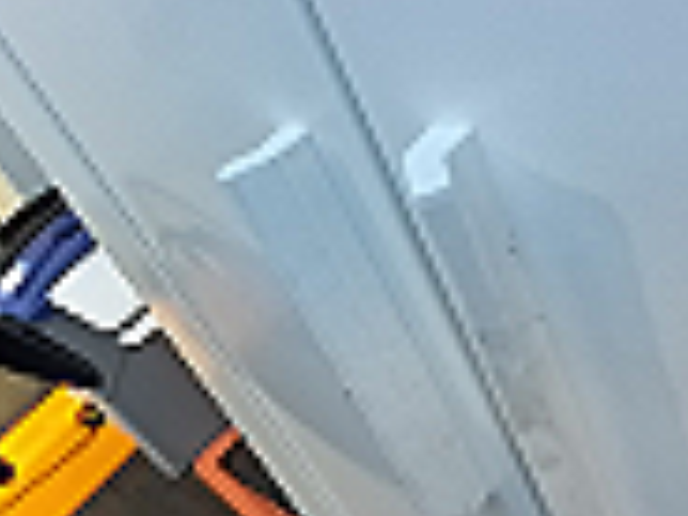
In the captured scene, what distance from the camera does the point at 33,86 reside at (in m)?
0.39

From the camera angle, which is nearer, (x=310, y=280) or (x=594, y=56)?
(x=594, y=56)

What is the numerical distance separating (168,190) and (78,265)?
1.10m

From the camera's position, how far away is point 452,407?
282 mm

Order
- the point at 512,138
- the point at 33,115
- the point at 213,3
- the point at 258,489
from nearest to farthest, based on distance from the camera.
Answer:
the point at 512,138 < the point at 213,3 < the point at 33,115 < the point at 258,489

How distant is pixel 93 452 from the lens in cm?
180.3

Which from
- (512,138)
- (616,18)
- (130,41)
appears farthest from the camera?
(130,41)

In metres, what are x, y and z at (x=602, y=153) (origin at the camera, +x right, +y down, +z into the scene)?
(0.057, -0.023, 0.155)

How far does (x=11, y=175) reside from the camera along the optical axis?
1.67 meters

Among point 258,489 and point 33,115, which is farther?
point 258,489

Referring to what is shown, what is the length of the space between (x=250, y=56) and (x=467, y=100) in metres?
0.08

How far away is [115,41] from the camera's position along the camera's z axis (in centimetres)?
27.3

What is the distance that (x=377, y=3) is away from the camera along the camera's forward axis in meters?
0.17

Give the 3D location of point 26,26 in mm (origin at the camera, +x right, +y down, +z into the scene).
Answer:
(-169, -124, 329)

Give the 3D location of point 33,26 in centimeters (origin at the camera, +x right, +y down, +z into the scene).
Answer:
(-16.2, -12.1, 32.3)

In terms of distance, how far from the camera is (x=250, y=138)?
25.1 cm

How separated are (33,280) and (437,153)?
1398mm

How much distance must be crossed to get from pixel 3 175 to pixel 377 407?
1.71 meters

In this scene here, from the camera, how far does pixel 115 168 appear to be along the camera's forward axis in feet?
1.27

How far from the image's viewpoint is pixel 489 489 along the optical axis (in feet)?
1.02

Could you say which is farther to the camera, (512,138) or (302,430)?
(302,430)

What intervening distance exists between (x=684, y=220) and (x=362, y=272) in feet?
0.38

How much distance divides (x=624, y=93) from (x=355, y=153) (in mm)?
88
